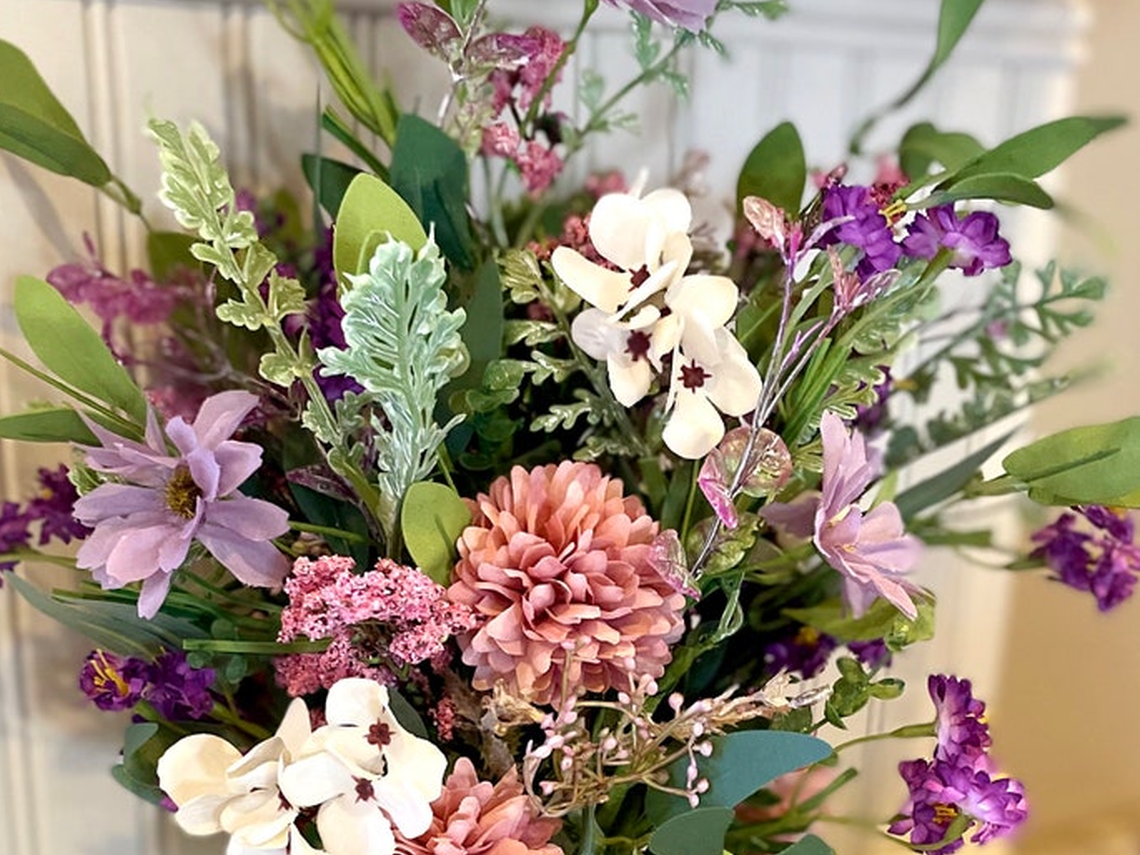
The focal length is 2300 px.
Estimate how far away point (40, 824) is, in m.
0.807
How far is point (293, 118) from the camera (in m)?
0.786
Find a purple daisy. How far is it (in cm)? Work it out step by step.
Pixel: (178, 503)
Edges: (75, 559), (262, 458)
Span in the image = sqrt((262 - 75)^2 + (559 - 458)^2) = 213 px
True span ≈ 5.9 cm
Depth = focal length * true span / span in the image = 2300 * 5.9 / 213 = 63.7 cm
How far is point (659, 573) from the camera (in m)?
0.637
